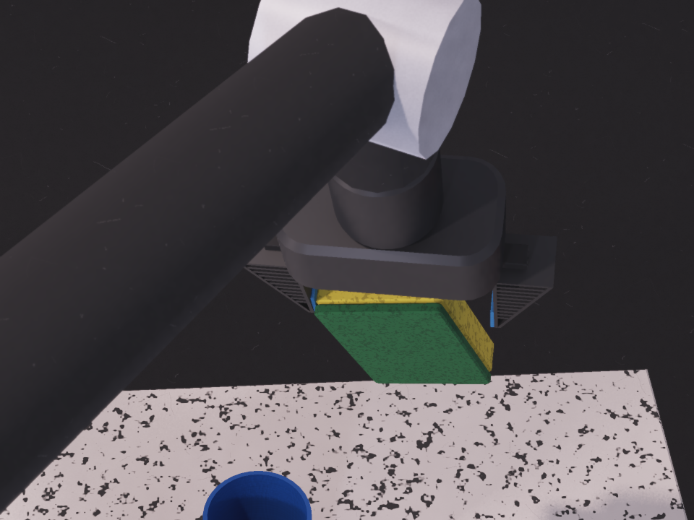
For this image, determine the depth of the sponge at pixel [408, 337].
A) 20.2 inches
B) 8.1 inches
C) 12.8 inches
D) 31.8 inches
-> D
Tell me the distance from the viewpoint to point [411, 16].
A) 21.3 inches
B) 8.6 inches
C) 33.4 inches
D) 13.5 inches
-> A
What distance separates point [388, 223] from the camera?
A) 25.7 inches
B) 94.2 inches
C) 49.2 inches
D) 13.4 inches
-> A
Which one is closer to the lens, point [86, 250] or point [226, 513], in this image?
A) point [226, 513]
B) point [86, 250]
-> B
Which sits further from the lens, point [508, 192] or point [403, 512]?
A) point [403, 512]
B) point [508, 192]
-> B
What is the depth value of point [7, 446]?
A) 13.9 inches
B) 22.4 inches
-> A
What's the straight distance from point [7, 446] over to point [226, 513]?
A) 13.1 inches
B) 2.8 inches
C) 28.4 inches
D) 6.1 inches
-> C
